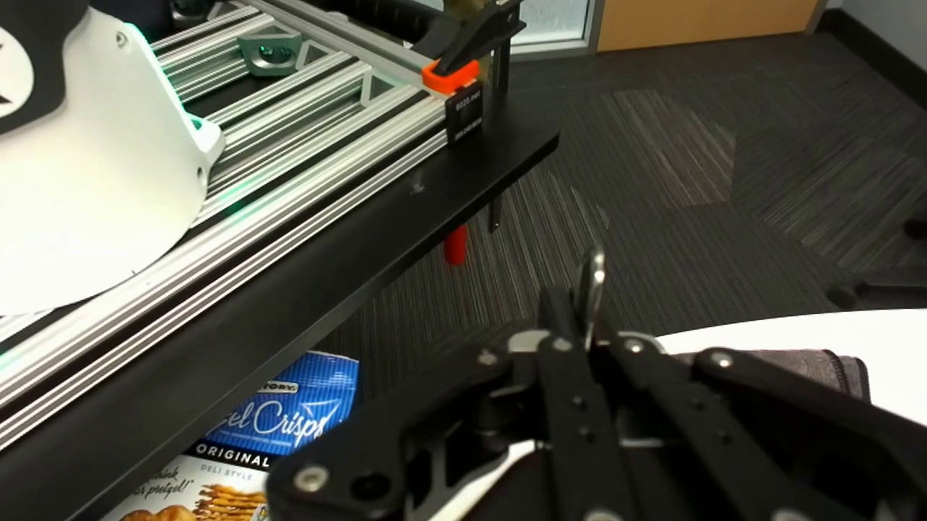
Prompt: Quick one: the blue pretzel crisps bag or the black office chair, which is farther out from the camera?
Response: the black office chair

